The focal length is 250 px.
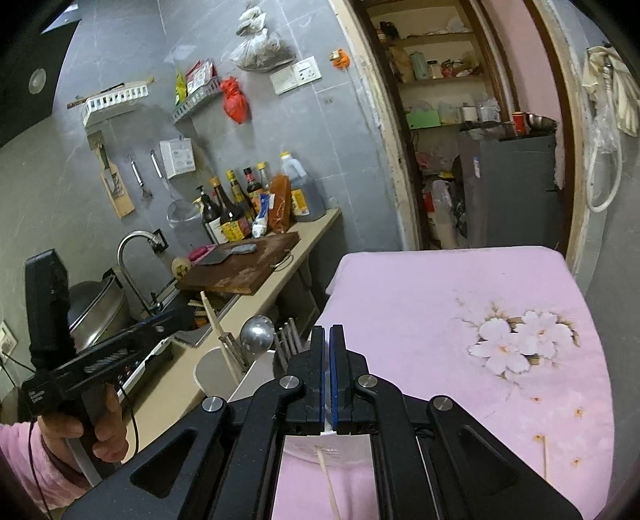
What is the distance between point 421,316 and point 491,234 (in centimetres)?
96.9

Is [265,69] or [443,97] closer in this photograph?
[265,69]

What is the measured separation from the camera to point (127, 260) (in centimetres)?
64.6

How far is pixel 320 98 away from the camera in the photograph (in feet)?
2.107

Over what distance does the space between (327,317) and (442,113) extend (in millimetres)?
1868

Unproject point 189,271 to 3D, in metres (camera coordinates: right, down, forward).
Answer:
(-0.451, 0.007, 0.754)

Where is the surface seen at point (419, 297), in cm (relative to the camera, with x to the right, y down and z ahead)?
(16.4, 4.6, 39.0)

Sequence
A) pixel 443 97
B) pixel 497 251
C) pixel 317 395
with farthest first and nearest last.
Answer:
pixel 443 97, pixel 497 251, pixel 317 395

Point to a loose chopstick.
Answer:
(544, 455)

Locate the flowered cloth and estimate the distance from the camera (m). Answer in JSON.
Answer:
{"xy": [459, 304], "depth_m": 0.346}

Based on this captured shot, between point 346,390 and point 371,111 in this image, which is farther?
point 371,111

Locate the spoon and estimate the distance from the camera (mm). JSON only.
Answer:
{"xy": [258, 333], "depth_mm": 241}

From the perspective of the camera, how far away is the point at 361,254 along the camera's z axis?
20.83 inches

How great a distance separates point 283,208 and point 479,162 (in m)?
0.906

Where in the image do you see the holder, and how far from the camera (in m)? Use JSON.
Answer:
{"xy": [214, 372], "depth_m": 0.242}

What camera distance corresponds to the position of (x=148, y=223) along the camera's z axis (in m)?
0.717

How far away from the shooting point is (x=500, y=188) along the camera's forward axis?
33.65 inches

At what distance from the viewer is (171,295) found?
2.340 ft

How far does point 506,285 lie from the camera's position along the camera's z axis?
0.333 meters

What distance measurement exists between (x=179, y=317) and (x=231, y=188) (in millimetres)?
789

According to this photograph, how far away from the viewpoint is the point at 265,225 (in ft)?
2.738
